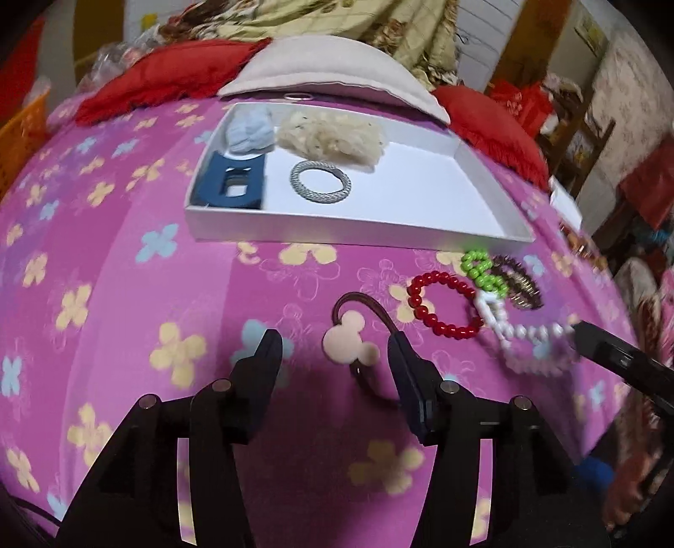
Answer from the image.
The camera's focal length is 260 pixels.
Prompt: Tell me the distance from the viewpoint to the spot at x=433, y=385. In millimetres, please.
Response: 78

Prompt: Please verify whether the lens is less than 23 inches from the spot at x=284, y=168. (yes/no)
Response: Yes.

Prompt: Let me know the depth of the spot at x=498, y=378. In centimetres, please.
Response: 16.1

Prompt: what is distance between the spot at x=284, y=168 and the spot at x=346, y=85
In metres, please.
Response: 0.253

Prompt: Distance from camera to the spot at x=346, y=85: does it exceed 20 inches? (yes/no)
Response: No.

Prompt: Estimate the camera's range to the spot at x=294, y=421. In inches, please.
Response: 4.9

